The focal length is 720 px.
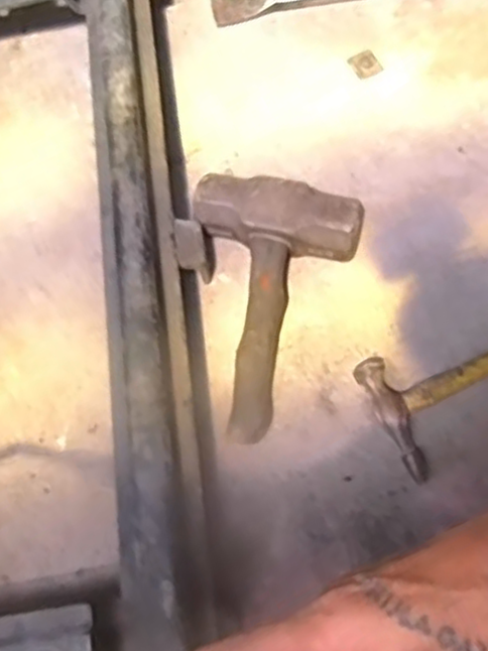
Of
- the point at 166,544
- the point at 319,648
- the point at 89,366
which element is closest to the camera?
the point at 319,648

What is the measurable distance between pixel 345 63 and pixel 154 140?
24.6 cm

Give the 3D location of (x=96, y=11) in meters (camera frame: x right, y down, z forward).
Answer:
(-0.156, -0.333, 0.752)

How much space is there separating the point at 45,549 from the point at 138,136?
0.378m

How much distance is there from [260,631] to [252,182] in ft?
1.458

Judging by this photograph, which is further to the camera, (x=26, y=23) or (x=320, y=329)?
(x=26, y=23)

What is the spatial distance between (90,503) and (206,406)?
130 mm

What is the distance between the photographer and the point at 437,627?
291 millimetres

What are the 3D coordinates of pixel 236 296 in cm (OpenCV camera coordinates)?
(-0.7, -2.8, 69.7)

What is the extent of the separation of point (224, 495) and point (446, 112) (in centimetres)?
45.8

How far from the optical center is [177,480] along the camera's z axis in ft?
1.900

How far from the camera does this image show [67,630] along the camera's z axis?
530 millimetres

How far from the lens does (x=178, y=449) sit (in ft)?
1.943

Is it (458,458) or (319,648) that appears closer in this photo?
(319,648)

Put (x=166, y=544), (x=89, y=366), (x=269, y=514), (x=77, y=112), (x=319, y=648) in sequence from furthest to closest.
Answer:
(x=77, y=112) > (x=89, y=366) > (x=269, y=514) > (x=166, y=544) > (x=319, y=648)

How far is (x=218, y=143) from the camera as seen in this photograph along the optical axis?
769mm

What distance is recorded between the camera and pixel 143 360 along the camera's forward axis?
0.599 metres

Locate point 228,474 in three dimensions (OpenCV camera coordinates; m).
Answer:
(-0.013, 0.130, 0.644)

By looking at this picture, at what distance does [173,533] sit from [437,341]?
0.288 meters

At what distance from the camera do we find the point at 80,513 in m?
0.641

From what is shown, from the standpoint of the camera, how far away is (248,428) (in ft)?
2.057

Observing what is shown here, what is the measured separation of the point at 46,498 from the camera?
2.125 ft

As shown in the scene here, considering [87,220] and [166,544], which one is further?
[87,220]
